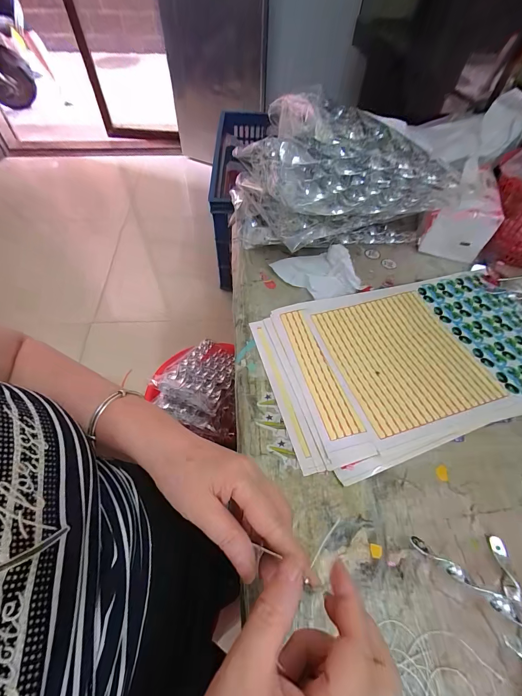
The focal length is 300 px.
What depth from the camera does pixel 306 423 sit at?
0.340 m

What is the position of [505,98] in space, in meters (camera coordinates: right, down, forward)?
(0.457, -0.465, 0.606)

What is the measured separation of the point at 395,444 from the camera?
0.325m

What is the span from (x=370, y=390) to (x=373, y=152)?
0.352 m

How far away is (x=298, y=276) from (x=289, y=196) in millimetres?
113

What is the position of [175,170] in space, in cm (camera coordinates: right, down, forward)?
(-65.2, -133.2, 232.4)

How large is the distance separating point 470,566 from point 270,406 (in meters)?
0.242

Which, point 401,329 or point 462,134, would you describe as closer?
point 401,329

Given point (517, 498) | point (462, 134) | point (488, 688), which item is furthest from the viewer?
point (462, 134)

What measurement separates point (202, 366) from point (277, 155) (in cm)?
62.7

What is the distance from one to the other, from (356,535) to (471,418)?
0.636 feet

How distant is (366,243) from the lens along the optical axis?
55.7 cm

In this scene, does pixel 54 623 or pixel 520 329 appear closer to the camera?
pixel 54 623

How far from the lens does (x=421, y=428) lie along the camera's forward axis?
1.099ft

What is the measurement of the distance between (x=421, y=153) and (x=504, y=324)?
306 mm

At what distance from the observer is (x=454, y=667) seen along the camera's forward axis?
226 millimetres

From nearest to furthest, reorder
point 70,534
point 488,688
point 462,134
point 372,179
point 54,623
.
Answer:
1. point 54,623
2. point 70,534
3. point 488,688
4. point 372,179
5. point 462,134

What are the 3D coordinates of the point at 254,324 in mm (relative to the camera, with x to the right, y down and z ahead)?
(-10, -32, 435)

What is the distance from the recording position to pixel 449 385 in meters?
0.373

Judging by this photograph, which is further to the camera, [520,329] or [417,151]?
[417,151]

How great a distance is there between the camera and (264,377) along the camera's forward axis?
0.384 m

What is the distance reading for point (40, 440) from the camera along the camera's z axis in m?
0.175

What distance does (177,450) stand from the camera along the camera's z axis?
21.3 centimetres
